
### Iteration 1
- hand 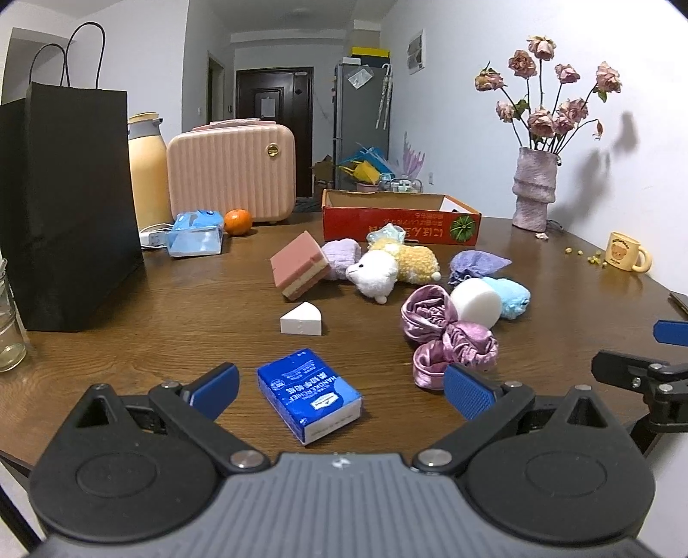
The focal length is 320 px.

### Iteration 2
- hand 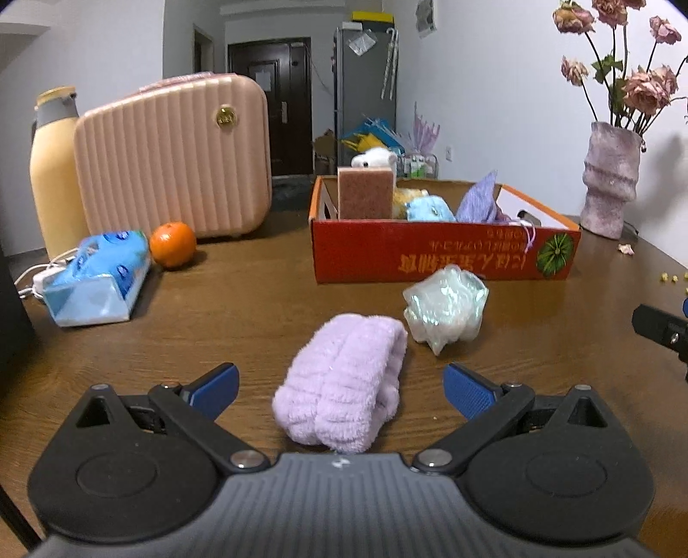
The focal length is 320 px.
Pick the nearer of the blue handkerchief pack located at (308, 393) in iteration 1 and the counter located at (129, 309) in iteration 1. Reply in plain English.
Going with the blue handkerchief pack.
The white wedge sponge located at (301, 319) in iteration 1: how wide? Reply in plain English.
roughly 4.4 centimeters
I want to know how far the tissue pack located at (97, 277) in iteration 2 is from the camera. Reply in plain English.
About 24.3 centimeters from the camera.
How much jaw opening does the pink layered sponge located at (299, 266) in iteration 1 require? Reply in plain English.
Roughly 7.2 centimeters.
